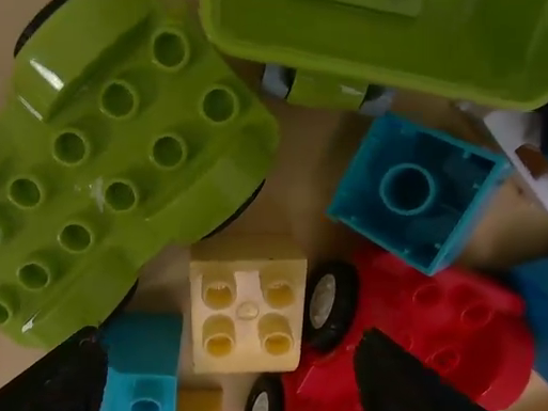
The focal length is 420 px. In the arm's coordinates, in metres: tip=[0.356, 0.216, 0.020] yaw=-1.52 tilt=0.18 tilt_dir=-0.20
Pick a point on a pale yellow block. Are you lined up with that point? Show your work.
Pale yellow block: at (247, 279)
Where the gripper would land: (225, 302)
Gap right in the picture ≈ 0.006 m
Gap up in the picture ≈ 0.007 m
Picture right, in the arm's axes = (cos(yaw), sin(yaw)) = (cos(-1.52), sin(-1.52)) = (0.051, -0.999)
Picture up, in the arm's axes = (-sin(yaw), cos(yaw)) = (0.999, 0.051)
Move = gap right × picture right + gap up × picture up = 0.006 × (0.051, -0.999) + 0.007 × (0.999, 0.051) = (0.007, -0.006) m
Target = tip + move = (0.356, 0.216) + (0.007, -0.006) = (0.363, 0.210) m
Distance to move = √(0.007² + (-0.006)²) = 0.009 m
Lined up (within 0.02 m)? 0.009 < 0.02, so yes
